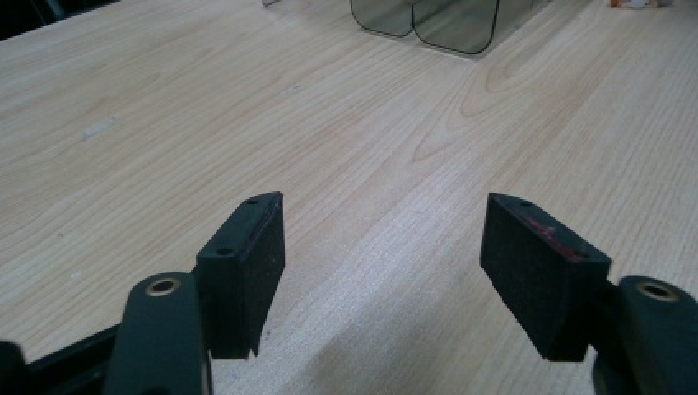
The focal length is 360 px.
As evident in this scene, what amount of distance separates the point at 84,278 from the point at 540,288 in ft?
0.566

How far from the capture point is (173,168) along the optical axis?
19.5 centimetres

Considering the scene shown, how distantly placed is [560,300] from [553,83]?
18.8 centimetres

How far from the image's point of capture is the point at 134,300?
0.204ft

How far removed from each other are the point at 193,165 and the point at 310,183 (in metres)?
0.069

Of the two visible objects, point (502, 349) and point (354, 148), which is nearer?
point (502, 349)

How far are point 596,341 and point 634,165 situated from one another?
0.444ft

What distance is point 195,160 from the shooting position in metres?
0.198

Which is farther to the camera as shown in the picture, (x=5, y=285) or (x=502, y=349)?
(x=5, y=285)

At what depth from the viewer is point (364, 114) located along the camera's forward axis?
0.692 ft

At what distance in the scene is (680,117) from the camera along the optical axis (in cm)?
17.9

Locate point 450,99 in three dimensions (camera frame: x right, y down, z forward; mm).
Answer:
(60, -58, 212)

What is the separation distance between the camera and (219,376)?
11.9cm

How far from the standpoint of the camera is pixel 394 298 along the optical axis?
133 mm

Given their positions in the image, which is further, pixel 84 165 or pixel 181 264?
pixel 84 165

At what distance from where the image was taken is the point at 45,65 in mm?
303

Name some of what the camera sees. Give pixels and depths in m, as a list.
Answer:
- box (445, 22): 0.243 m

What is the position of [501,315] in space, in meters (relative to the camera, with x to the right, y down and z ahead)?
(0.053, 0.041, 0.124)
